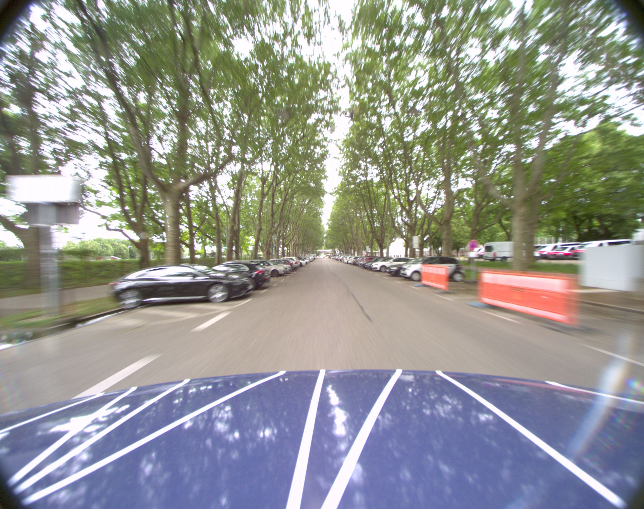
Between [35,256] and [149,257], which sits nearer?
[35,256]

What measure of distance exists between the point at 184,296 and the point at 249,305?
7.47 feet

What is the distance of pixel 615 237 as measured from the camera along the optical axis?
29558mm

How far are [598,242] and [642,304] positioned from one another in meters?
30.9

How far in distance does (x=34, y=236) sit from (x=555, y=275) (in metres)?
30.6

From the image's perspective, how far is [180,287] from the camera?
7.97 metres

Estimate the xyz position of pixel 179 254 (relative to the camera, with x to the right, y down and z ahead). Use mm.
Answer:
(-7575, -116, 11937)

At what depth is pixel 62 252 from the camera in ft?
46.0

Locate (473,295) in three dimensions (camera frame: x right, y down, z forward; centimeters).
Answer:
(627, 158, 943)

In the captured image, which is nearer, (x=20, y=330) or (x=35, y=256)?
(x=20, y=330)

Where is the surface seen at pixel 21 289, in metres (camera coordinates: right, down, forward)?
(-15.09, 1.64, 11.31)

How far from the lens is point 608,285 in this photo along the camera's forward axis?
9.30 m

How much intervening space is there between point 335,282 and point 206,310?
24.7 feet

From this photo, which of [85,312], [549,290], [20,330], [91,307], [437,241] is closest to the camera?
[549,290]

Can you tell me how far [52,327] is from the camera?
244 inches

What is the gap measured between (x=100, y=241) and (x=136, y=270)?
5.29m

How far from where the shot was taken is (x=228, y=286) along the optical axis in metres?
8.10

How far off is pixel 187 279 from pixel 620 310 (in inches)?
584

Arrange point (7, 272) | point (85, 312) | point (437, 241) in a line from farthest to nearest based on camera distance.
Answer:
point (437, 241) → point (7, 272) → point (85, 312)

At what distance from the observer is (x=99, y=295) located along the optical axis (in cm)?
1118

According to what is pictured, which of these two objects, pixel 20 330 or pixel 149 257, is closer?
pixel 20 330

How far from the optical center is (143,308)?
337 inches

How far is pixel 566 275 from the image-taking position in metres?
15.0
